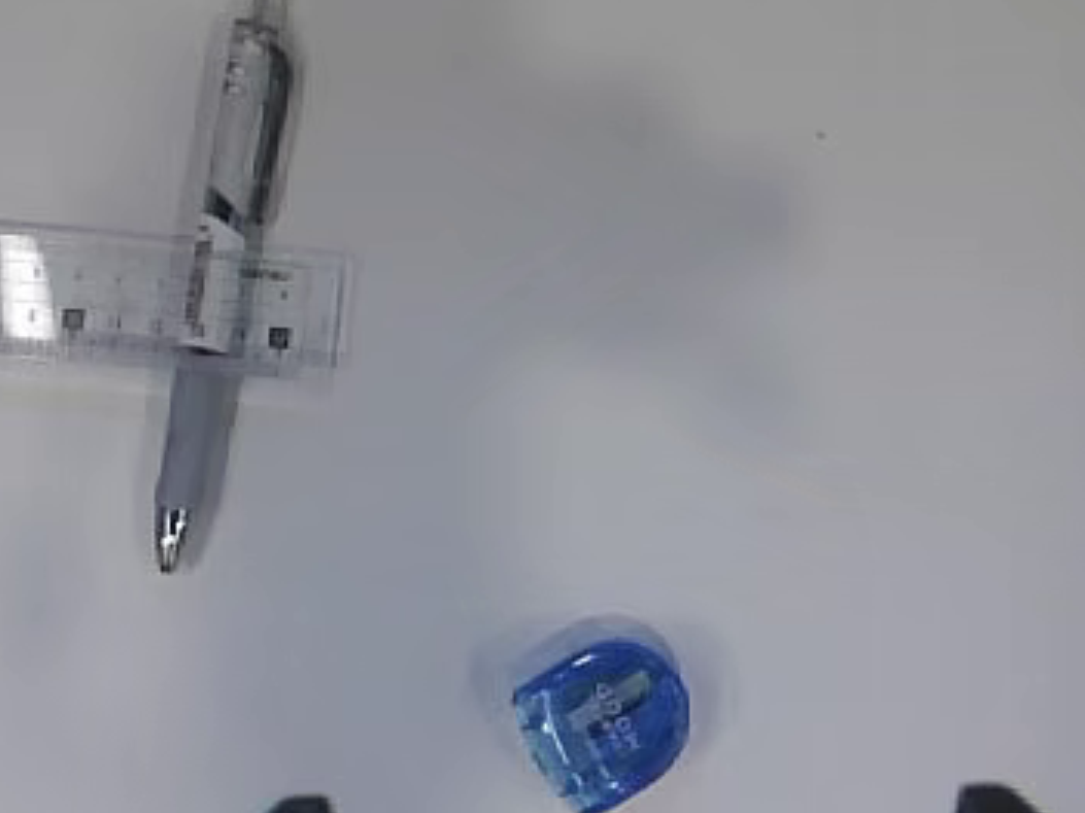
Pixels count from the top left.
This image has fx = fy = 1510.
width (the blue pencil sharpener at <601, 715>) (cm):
4.1
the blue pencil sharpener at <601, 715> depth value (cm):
36.3
